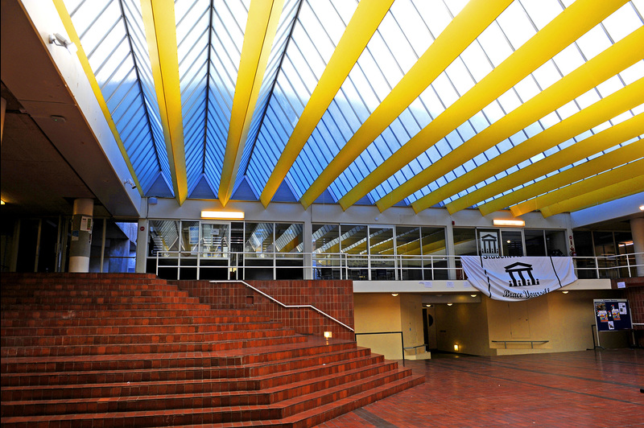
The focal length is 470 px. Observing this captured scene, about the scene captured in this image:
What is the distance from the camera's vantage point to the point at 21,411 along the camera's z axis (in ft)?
21.3

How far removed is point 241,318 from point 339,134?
6764 millimetres

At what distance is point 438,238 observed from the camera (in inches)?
843

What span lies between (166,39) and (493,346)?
17.6 meters

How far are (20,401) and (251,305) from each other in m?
8.19

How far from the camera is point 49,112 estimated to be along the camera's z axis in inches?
315

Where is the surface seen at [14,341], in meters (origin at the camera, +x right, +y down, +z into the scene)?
(-5.52, 2.29, 8.45)

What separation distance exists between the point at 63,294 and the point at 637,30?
44.2 ft

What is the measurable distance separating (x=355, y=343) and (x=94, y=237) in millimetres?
12448

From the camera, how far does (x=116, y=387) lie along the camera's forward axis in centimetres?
702

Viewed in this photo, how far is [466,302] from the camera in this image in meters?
21.0

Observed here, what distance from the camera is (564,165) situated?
14.0 m

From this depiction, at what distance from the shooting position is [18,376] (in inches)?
279

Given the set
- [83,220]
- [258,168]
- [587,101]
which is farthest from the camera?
[258,168]

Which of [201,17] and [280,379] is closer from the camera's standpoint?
[280,379]

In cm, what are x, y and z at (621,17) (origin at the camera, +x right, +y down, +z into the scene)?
(583, -383, 917)

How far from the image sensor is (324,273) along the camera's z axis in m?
19.8

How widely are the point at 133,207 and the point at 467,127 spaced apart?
38.3 feet

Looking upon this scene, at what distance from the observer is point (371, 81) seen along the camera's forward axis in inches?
467

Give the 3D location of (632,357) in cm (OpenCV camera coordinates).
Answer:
(1063, 492, 1616)

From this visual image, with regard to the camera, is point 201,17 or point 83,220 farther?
point 83,220

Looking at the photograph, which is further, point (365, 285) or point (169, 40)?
point (365, 285)

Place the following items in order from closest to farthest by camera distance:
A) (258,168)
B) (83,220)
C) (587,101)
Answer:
1. (587,101)
2. (83,220)
3. (258,168)
